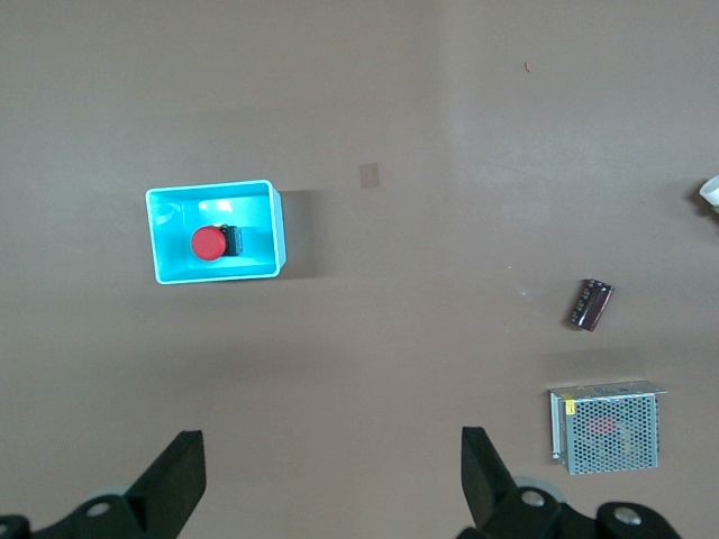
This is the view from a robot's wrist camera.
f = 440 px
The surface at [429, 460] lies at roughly 583 mm from the camera.
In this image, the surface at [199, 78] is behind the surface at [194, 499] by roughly 391 mm.
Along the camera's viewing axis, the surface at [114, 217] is 558 mm out.
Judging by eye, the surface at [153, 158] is 548 mm from the camera.
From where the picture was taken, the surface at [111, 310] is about 572 mm away.
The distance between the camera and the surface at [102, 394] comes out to 587 mm.
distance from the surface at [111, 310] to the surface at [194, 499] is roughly 511 mm
